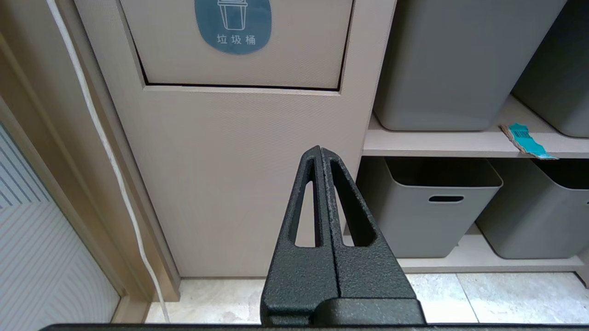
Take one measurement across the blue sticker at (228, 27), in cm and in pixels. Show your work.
True size ≈ 10.1 cm
Edge pixels: (198, 27), (271, 27)
Apparent size = 271 - 198 = 73 px
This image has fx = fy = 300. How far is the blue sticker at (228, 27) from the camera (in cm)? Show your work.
Depth = focal length * true size / apparent size = 300 * 10.1 / 73 = 41.5 cm
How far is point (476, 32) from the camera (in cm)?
47.4
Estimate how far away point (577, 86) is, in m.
0.595
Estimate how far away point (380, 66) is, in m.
0.445
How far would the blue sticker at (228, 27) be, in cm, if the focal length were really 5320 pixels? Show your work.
Depth = focal length * true size / apparent size = 5320 * 10.1 / 73 = 736.1 cm
